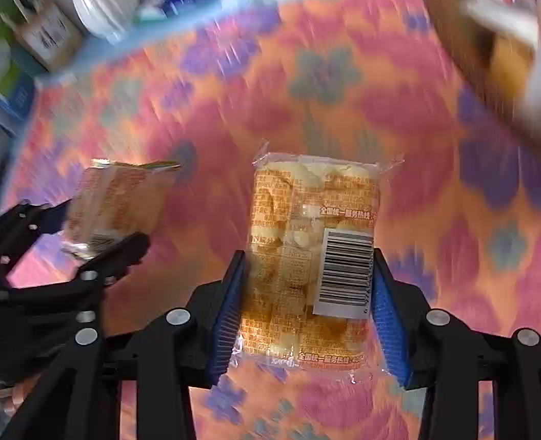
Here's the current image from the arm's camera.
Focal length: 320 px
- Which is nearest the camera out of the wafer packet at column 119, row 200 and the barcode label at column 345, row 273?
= barcode label
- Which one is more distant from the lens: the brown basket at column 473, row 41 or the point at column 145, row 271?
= point at column 145, row 271
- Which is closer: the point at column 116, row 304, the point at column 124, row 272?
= point at column 124, row 272
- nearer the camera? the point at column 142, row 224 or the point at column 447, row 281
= point at column 447, row 281
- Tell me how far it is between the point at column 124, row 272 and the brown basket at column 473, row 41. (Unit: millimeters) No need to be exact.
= 264
